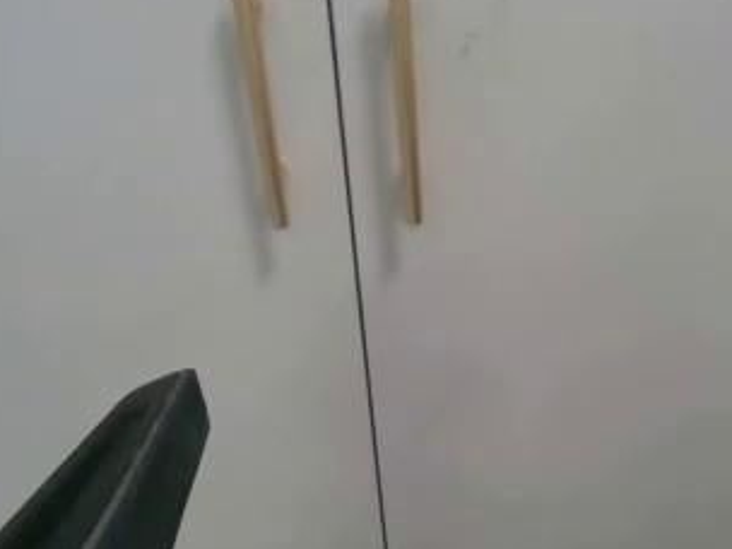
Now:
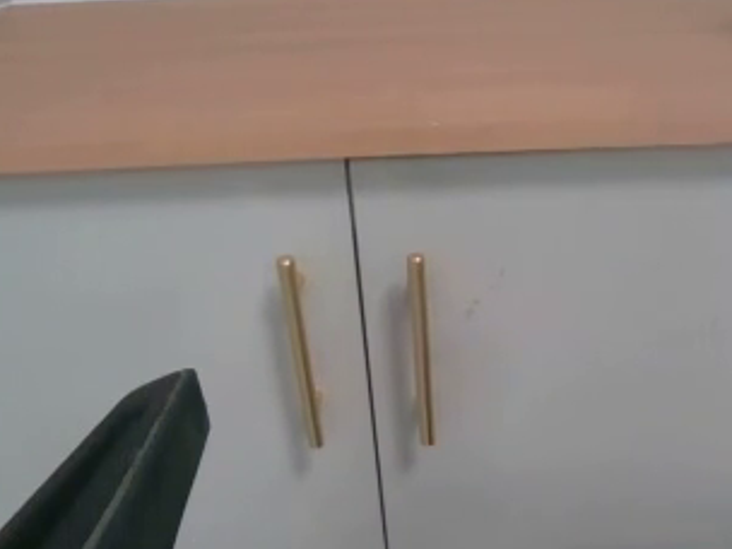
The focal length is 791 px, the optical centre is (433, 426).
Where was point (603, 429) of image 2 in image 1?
[621, 221]
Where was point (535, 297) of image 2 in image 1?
[542, 28]
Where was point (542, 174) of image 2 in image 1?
out of view
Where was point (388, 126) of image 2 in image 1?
out of view
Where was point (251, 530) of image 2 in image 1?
[211, 358]
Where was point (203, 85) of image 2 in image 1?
out of view
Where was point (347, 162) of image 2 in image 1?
out of view
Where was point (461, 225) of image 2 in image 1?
out of view
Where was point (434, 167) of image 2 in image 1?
out of view
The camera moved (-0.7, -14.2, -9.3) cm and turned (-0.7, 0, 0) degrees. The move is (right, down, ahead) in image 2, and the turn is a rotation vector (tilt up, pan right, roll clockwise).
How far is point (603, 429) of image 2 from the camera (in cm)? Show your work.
Same point in image 1: (621, 221)
Lens distortion: small
Corrected for the turn = (621, 221) rotated by (0.7, 0, 0) degrees = (622, 211)
Disparity in y = 211 - 429 = -218 px
Pixels from centre = 211 - 426 = -215 px
Depth = (focal length × move down - pixels from centre × move ahead) / disparity = (791 × (-14.2) - (-215) × (-9.3)) / (-218) = (-11232.2 - 1999.5) / (-218) = -13231.7 / (-218) = 60.7 cm
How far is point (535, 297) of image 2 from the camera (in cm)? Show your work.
Same point in image 1: (542, 28)
Lens distortion: small
Corrected for the turn = (542, 28) rotated by (0.7, 0, 0) degrees = (543, 16)
Disparity in y = 16 - 297 = -281 px
Pixels from centre = 16 - 426 = -410 px
Depth = (focal length × move down - pixels from centre × move ahead) / disparity = (791 × (-14.2) - (-410) × (-9.3)) / (-281) = (-11232.2 - 3813) / (-281) = -15045.2 / (-281) = 53.5 cm
